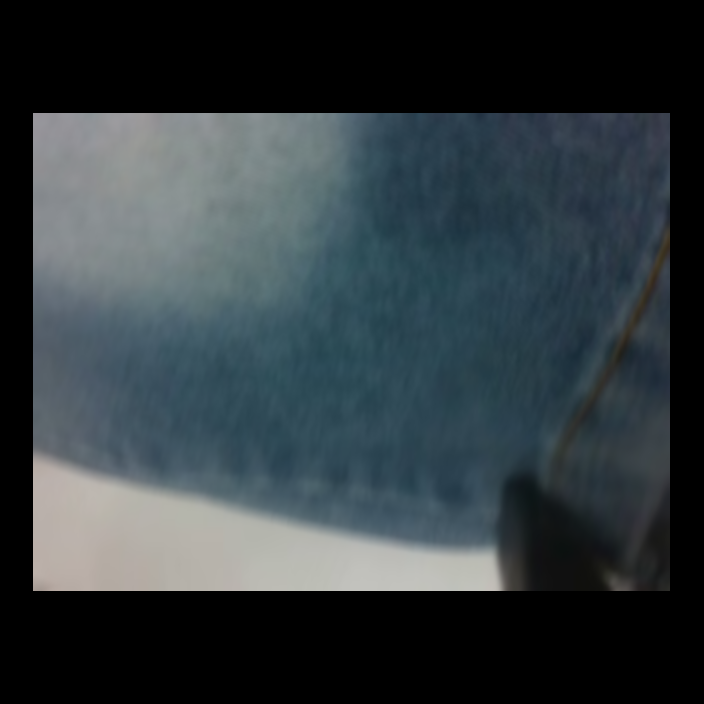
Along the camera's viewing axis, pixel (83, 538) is 11.0 inches out.
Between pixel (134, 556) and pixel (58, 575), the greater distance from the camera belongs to pixel (58, 575).
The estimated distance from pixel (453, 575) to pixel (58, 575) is 9.0 inches.
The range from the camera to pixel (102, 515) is 10.4 inches.
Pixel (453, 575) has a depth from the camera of 6.5 inches.
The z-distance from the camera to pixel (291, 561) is 7.9 inches.
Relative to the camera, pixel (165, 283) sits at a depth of 6.9 inches.
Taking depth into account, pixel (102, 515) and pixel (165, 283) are 5.4 inches apart.
